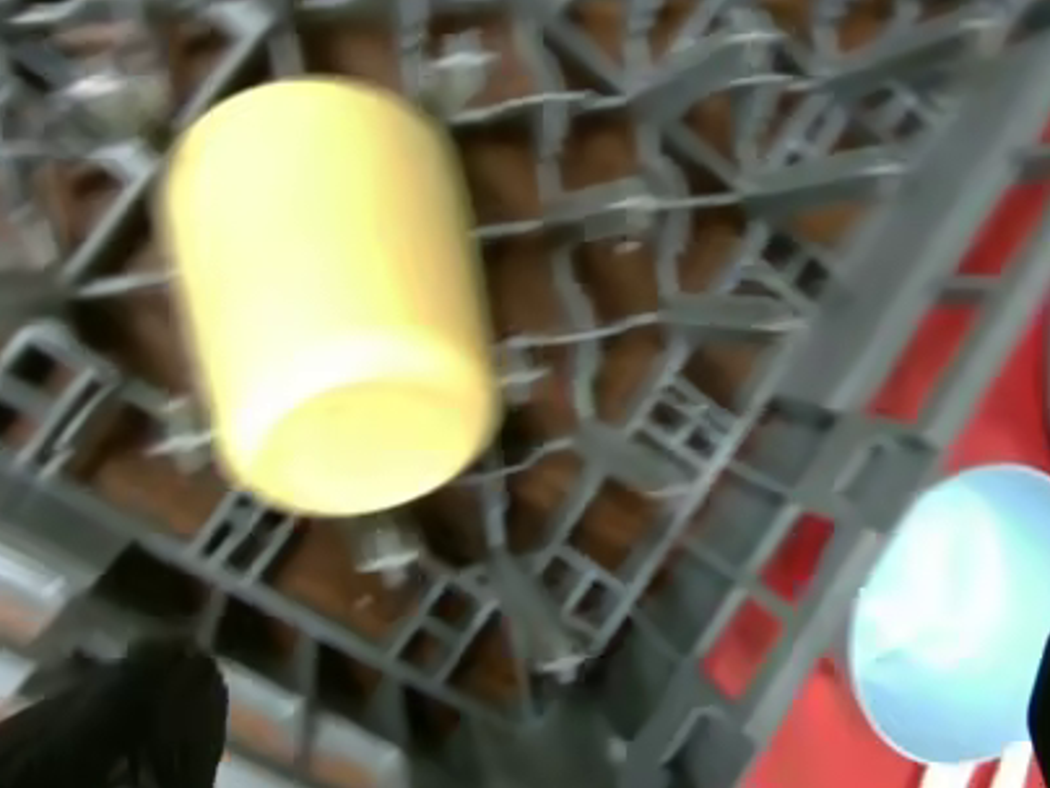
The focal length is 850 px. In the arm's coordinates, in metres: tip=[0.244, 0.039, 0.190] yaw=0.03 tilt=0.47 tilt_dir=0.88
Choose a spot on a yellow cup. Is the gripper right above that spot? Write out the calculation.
Yellow cup: at (310, 191)
Spot straight below the gripper: (436, 419)
Error right in the image ≈ -0.035 m
Error up in the image ≈ 0.063 m
Image right, in the arm's axes = (cos(yaw), sin(yaw)) = (cos(0.03), sin(0.03)) = (1.000, 0.030)
Image up, in the arm's axes = (-sin(yaw), cos(yaw)) = (-0.030, 1.000)
Move = error right · image right + error up · image up = -0.035 · (1.000, 0.030) + 0.063 · (-0.030, 1.000) = (-0.037, 0.062) m
Target = tip + move = (0.244, 0.039) + (-0.037, 0.062) = (0.207, 0.101) m
Distance to move = √((-0.037)² + 0.062²) = 0.072 m
Lined up (within 0.02 m)? 0.072 ≥ 0.02, so no
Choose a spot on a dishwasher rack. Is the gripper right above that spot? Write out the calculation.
Dishwasher rack: at (830, 128)
Spot straight below the gripper: (436, 419)
Error right in the image ≈ 0.143 m
Error up in the image ≈ 0.104 m
Image right, in the arm's axes = (cos(yaw), sin(yaw)) = (cos(0.03), sin(0.03)) = (1.000, 0.030)
Image up, in the arm's axes = (-sin(yaw), cos(yaw)) = (-0.030, 1.000)
Move = error right · image right + error up · image up = 0.143 · (1.000, 0.030) + 0.104 · (-0.030, 1.000) = (0.140, 0.108) m
Target = tip + move = (0.244, 0.039) + (0.140, 0.108) = (0.384, 0.147) m
Distance to move = √(0.140² + 0.108²) = 0.177 m
Lined up (within 0.02 m)? 0.177 ≥ 0.02, so no
